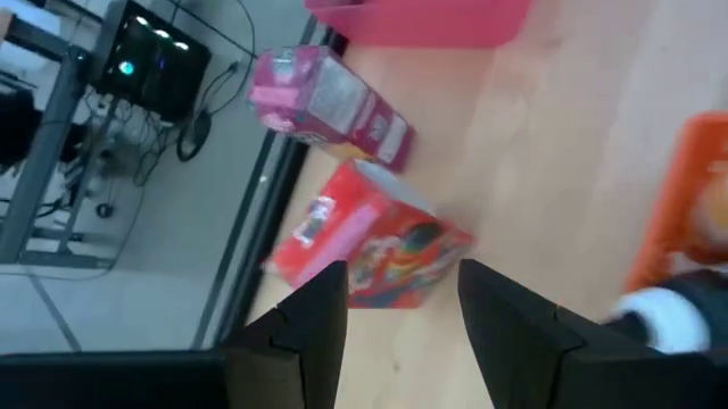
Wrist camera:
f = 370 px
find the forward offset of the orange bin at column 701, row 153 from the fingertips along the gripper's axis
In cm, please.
~7.1 centimetres.
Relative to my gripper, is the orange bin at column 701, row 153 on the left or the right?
Right.
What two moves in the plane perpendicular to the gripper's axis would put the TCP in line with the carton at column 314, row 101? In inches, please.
Left by 1.7 inches, up by 1.6 inches.
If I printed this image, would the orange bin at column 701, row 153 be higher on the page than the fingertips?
Yes.
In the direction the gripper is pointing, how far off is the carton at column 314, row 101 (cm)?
~13.3 centimetres.
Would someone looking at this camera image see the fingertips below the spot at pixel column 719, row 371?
No.
